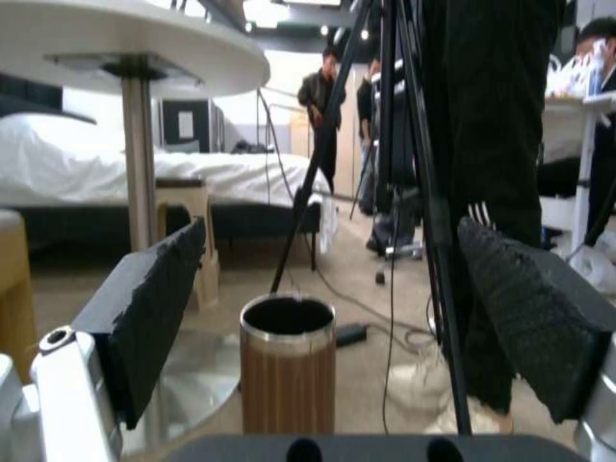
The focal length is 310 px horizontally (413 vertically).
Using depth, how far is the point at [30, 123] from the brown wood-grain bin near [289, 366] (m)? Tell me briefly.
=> 2.05 metres or so.
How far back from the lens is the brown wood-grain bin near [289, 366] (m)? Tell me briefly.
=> Looks like 0.60 metres.
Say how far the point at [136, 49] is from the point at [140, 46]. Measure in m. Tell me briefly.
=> About 0.02 metres.
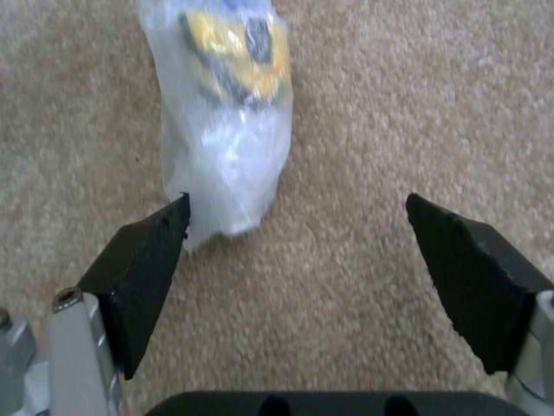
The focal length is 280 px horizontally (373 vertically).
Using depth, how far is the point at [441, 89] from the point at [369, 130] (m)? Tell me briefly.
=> 0.05 metres or so.
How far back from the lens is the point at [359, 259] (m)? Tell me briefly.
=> Looks like 0.13 metres.
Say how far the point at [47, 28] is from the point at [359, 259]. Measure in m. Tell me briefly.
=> About 0.25 metres.
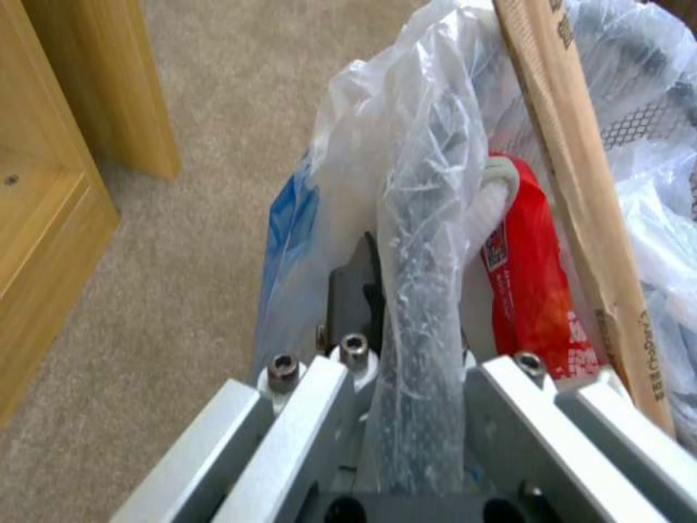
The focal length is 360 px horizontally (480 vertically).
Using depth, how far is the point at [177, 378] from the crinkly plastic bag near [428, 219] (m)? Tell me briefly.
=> 0.43 metres or so.
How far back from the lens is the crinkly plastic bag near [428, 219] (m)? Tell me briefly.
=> Looks like 0.09 metres.
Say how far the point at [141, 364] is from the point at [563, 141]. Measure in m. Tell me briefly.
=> About 0.48 metres.
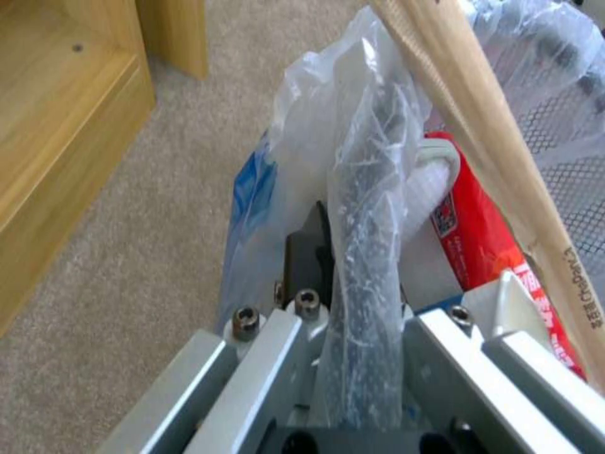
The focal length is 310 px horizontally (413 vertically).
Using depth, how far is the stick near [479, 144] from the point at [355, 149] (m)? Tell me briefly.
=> 0.04 metres or so.
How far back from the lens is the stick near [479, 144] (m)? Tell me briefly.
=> Looks like 0.09 metres.
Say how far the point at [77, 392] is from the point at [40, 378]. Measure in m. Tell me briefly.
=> About 0.04 metres.
